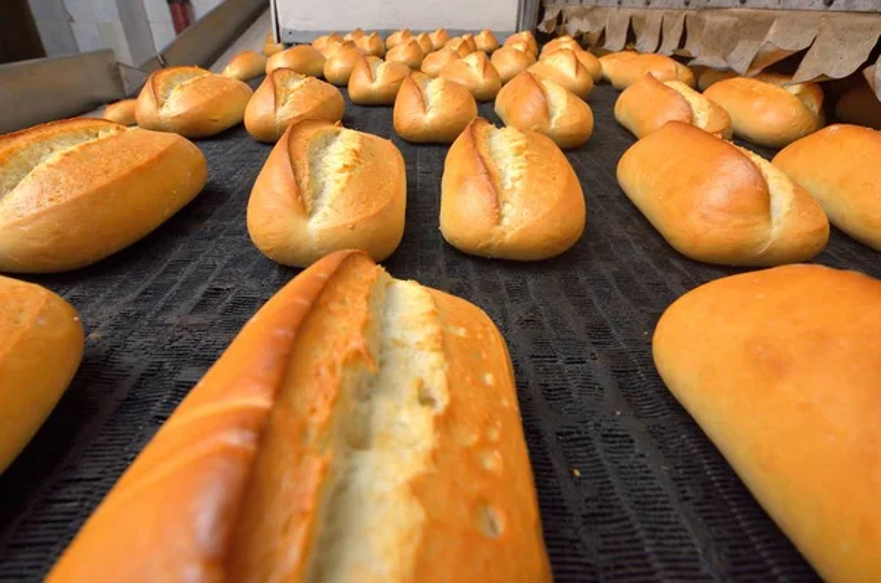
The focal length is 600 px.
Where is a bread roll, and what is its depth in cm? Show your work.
Position in the image: (720, 200)
Edges: (623, 156), (824, 245)
Span in pixels = √((824 - 623)² + (245 - 156)²) = 220 px
Real span ≈ 12.0 cm
Distance = focal length · real span / span in pixels = 600 · 12.0 / 220 = 32.7 cm
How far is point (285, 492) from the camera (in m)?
0.161
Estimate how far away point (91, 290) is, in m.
0.305
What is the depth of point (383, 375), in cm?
20.6
